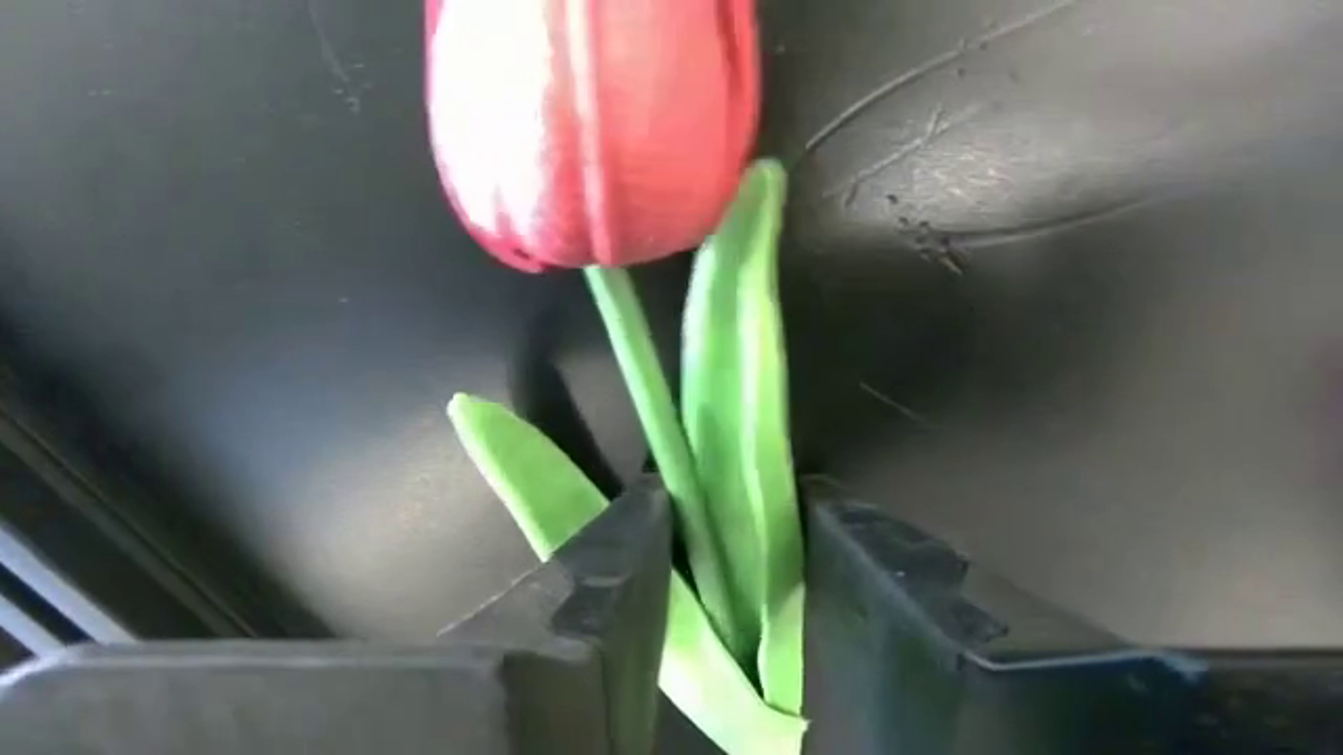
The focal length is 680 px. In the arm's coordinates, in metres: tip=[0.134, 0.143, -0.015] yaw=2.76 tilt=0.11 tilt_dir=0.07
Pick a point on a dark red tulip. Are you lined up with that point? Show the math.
Dark red tulip: pixel (592, 126)
Spot straight below the gripper: (740, 502)
Gap right in the image ≈ -0.015 m
Gap up in the image ≈ 0.057 m
Image right, in the arm's axes = (cos(yaw), sin(yaw)) = (cos(2.76), sin(2.76)) = (-0.928, 0.372)
Image up, in the arm's axes = (-sin(yaw), cos(yaw)) = (-0.372, -0.928)
Move = gap right × image right + gap up × image up = -0.015 × (-0.928, 0.372) + 0.057 × (-0.372, -0.928) = (-0.007, -0.058) m
Goal = tip + move = (0.134, 0.143) + (-0.007, -0.058) = (0.127, 0.085) m
Distance to move = √((-0.007)² + (-0.058)²) = 0.058 m
Lined up (within 0.02 m)? 0.058 ≥ 0.02, so no
